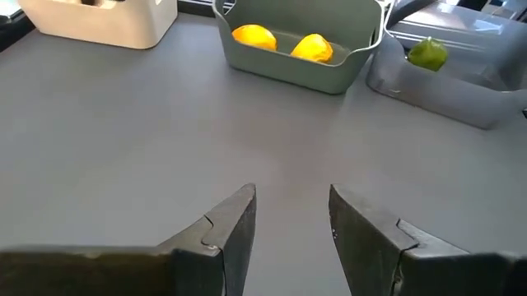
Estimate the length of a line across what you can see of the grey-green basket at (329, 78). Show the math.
Real size ≈ 18.5 cm
Edge pixels: (223, 47), (377, 47)
Size in the image = 377 − 223 = 154 px
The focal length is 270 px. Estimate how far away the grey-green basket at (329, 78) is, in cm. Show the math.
Distance from the camera = focal length × real size ÷ size in the image = 270 × 18.5 ÷ 154 = 32.4 cm
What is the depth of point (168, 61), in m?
0.37
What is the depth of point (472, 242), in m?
0.25
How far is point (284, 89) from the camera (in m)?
0.35
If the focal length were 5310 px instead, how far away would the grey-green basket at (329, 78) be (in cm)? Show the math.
Distance from the camera = focal length × real size ÷ size in the image = 5310 × 18.5 ÷ 154 = 637.9 cm
